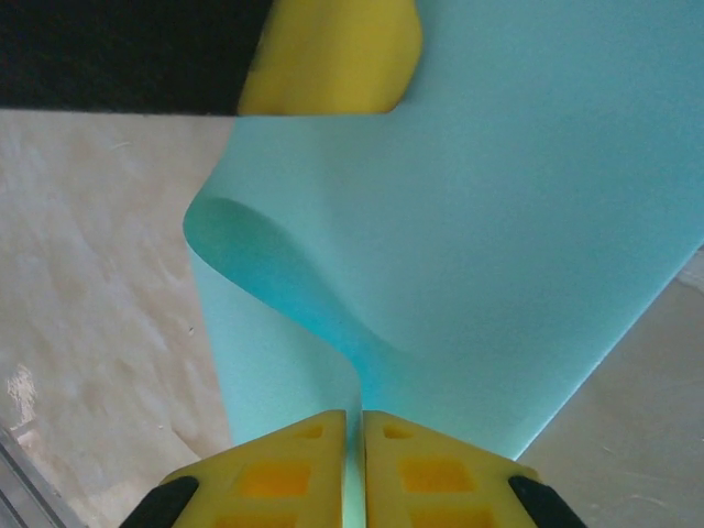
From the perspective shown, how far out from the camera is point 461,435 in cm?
9.4

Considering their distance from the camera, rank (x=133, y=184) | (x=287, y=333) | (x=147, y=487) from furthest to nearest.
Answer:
(x=147, y=487), (x=133, y=184), (x=287, y=333)

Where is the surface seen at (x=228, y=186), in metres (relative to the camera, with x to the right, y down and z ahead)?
(-0.033, -0.022, 0.117)

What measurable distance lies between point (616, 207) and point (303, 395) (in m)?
0.083

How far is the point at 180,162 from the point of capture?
0.408ft

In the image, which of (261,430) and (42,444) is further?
(42,444)

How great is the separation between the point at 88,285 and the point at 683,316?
0.175 m

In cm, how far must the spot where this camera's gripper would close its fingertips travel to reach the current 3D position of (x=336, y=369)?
1.8

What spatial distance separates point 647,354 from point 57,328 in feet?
0.650

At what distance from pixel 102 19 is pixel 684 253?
8.8 cm

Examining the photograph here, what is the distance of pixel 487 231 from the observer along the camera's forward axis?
8.5cm

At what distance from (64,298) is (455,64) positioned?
166 millimetres

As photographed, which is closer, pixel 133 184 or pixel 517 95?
pixel 517 95

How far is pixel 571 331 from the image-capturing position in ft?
0.261

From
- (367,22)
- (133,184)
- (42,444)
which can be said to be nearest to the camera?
(367,22)

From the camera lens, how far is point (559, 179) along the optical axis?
7.7 centimetres

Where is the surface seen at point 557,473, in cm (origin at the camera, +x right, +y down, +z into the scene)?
(4.0, 4.0, 8.4)

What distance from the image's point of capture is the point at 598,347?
0.077 meters

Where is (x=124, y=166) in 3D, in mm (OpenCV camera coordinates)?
(-73, -33, 138)

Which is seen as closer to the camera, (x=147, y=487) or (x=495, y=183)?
(x=495, y=183)

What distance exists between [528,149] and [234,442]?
0.369 ft

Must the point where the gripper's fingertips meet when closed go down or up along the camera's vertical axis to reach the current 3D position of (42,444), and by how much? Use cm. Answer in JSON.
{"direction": "down", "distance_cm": 4.5}

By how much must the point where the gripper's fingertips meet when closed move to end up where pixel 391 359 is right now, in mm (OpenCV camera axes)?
(8, -14, 7)

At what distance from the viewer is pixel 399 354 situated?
0.324 ft

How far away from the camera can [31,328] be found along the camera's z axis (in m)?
0.185

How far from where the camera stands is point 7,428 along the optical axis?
0.698ft

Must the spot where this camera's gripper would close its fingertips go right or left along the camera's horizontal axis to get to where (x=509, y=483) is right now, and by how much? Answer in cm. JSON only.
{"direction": "right", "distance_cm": 2.2}
